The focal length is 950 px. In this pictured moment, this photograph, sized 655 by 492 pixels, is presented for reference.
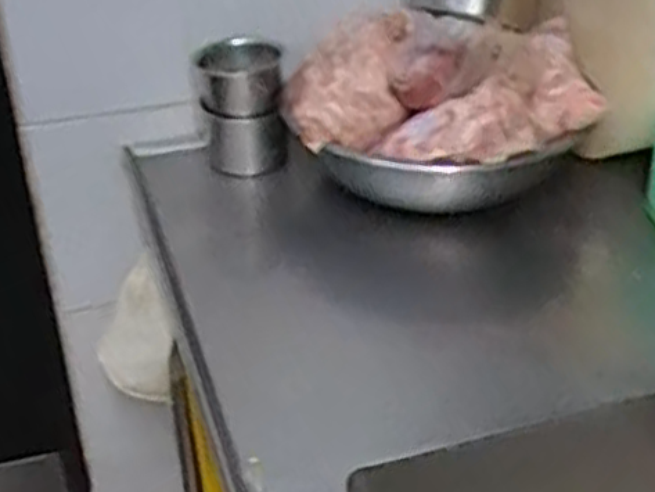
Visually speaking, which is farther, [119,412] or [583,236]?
[119,412]

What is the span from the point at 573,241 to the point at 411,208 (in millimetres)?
190

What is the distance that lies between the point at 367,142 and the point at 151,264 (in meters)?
0.33

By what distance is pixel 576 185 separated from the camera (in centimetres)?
115.2

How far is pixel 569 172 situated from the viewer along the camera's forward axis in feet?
3.78

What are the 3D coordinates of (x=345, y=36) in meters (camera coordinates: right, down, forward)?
(0.020, -0.240, 1.101)

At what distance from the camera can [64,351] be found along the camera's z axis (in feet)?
4.71

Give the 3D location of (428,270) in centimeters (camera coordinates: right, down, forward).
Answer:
(11.8, 2.9, 113.0)

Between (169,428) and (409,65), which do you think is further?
(169,428)

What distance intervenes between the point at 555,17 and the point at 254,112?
392 mm

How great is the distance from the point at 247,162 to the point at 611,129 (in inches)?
17.63

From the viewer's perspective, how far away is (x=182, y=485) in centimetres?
169.9

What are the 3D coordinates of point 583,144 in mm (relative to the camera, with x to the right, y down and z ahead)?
(297, -117, 1127)

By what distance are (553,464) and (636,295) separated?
213 millimetres

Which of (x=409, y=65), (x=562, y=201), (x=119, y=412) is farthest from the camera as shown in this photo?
(x=119, y=412)

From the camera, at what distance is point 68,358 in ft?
4.75

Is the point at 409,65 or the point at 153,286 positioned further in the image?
the point at 153,286

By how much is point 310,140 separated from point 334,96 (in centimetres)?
6.4

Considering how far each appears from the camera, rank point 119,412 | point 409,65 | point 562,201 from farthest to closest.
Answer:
1. point 119,412
2. point 562,201
3. point 409,65

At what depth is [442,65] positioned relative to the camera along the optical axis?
1.05m

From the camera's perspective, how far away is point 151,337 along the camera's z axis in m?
1.21

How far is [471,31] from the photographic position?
3.662 ft

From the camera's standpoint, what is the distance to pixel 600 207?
1132 mm
